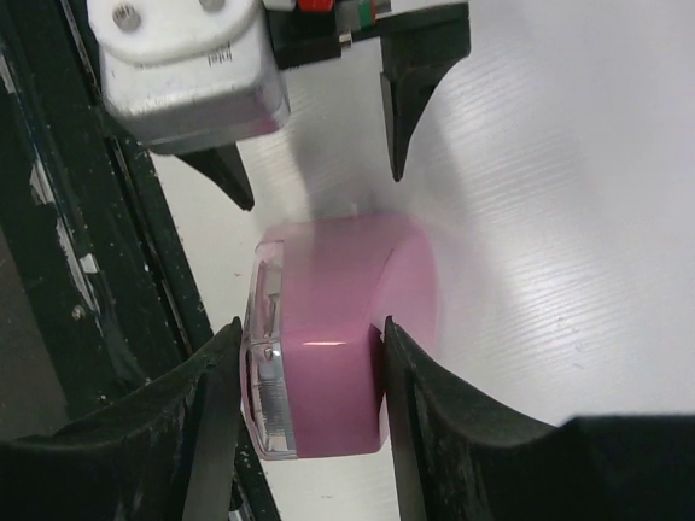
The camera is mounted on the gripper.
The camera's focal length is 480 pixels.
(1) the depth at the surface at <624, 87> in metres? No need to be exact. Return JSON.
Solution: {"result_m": 0.29}
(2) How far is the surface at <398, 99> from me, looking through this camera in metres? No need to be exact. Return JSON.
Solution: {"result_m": 0.21}
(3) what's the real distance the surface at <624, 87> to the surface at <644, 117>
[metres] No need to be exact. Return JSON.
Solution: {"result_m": 0.02}
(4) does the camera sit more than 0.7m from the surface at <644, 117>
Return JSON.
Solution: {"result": false}
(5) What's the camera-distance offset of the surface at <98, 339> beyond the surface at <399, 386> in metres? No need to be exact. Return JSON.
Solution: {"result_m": 0.28}
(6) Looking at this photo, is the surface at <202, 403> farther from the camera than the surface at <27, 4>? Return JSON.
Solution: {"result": false}
